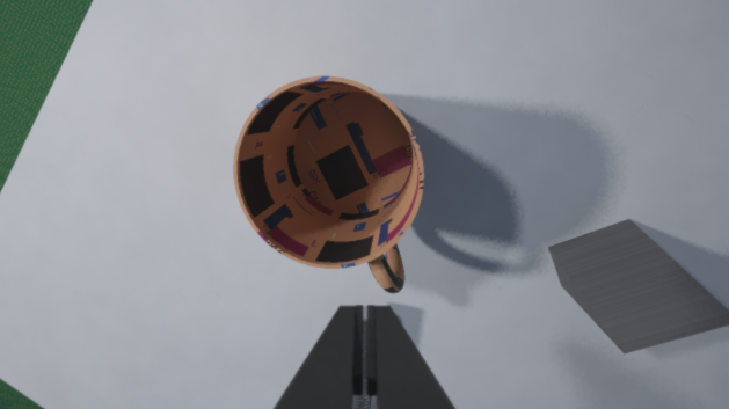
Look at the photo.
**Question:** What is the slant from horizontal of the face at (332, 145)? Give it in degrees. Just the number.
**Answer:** 0

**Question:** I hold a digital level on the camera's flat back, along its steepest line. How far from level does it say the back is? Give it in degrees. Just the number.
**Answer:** 15

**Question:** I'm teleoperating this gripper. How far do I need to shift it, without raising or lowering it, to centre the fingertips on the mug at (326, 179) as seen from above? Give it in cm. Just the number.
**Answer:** 3.5

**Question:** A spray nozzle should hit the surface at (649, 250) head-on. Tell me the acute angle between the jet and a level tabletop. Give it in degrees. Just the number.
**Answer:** 22

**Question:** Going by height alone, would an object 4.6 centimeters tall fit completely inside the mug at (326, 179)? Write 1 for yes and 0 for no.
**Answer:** 1

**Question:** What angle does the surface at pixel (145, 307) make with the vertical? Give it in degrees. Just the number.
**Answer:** 90

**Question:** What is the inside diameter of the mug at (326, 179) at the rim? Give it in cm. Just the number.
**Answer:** 8.3

